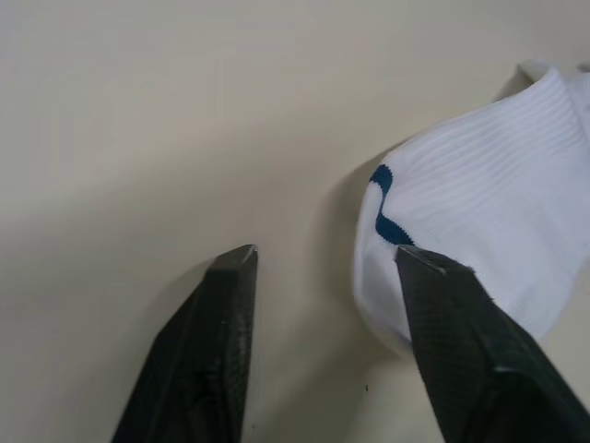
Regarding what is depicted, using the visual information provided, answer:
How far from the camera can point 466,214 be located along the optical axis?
5.12 inches

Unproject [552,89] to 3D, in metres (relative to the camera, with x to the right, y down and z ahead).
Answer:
(0.111, -0.057, 0.157)

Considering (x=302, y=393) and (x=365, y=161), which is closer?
(x=302, y=393)

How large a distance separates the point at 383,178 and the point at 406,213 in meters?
0.01

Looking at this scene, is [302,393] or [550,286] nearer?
[302,393]

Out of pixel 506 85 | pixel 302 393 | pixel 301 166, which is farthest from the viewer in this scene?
pixel 506 85

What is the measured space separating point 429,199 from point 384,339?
0.05 metres

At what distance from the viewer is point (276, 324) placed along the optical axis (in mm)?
101

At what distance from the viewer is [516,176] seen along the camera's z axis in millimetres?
144

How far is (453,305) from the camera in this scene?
6.8 cm

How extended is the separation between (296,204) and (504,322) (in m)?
0.07

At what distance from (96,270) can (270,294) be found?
0.153 ft

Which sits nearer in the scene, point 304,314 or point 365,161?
point 304,314

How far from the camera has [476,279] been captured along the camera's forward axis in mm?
73

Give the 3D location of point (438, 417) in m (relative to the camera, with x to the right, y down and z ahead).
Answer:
(0.029, 0.040, 0.074)

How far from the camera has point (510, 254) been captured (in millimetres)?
129

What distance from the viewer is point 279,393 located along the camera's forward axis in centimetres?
9.5

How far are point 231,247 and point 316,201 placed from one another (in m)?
0.04

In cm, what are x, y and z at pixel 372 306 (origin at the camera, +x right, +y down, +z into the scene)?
(2.2, 2.5, 10.6)

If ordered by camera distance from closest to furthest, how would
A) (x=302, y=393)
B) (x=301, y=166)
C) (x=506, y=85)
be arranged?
(x=302, y=393), (x=301, y=166), (x=506, y=85)

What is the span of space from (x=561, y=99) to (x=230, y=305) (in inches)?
6.71

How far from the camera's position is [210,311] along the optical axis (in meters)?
0.07

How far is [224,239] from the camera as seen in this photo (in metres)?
0.11
